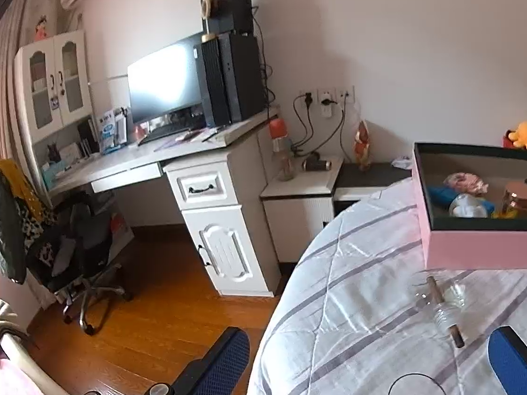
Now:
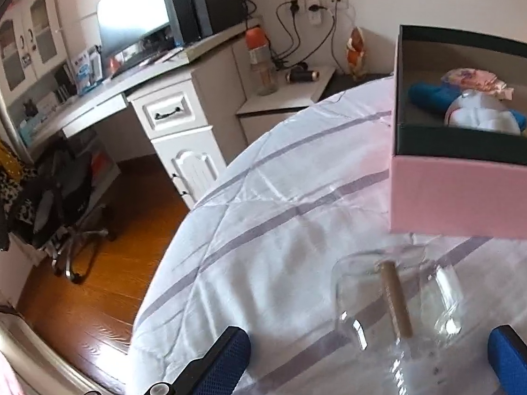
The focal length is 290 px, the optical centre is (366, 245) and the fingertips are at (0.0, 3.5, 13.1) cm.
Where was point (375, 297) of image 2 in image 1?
[426, 294]
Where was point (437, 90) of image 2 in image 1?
[441, 191]
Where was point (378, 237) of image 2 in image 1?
[421, 271]
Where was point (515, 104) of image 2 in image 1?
[489, 195]
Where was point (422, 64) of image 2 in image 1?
[431, 170]
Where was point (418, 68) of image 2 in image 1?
[428, 172]
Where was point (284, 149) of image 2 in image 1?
[356, 228]
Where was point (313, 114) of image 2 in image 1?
[366, 207]
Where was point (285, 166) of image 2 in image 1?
[360, 238]
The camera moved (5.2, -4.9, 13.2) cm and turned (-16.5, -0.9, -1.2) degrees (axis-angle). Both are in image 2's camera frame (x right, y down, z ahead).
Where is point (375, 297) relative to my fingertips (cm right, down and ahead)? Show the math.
Same point in image 1: (426, 294)
Lens distortion: small
With the camera's turn undone = (426, 294) rotated by (16.5, 0.9, 1.2) degrees = (430, 211)
Disparity in y = 211 - 297 = -86 px
Pixels from centre = 211 - 245 = -34 px
Depth = (focal length * move down - pixels from centre * move ahead) / disparity = (290 * (-4.9) - (-34) * 13.2) / (-86) = (-1421 - (-448.8)) / (-86) = -972.2 / (-86) = 11.3 cm
Right of the camera = (x - centre x) * depth / focal length = (375 - 366) * 11.3 / 290 = 0.4 cm
Down from the camera = (y - centre y) * depth / focal length = (297 - 245) * 11.3 / 290 = 2.0 cm
Offset = (right, down, depth) - fingertips = (0.4, 2.0, 11.3) - (0.0, 3.5, 13.1) = (0.4, -1.5, -1.8) cm
Between the fingers? no
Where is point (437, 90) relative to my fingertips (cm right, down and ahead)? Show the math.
Same point in image 1: (441, 191)
Lens distortion: too large to triangulate
Estimated depth ≈ 19.5 cm
Right of the camera ≈ 5.4 cm
Down from the camera ≈ -11.9 cm
Offset = (right, down, depth) - fingertips = (5.4, -11.9, 19.5) - (0.0, 3.5, 13.1) = (5.4, -15.4, 6.4) cm
Between the fingers? no
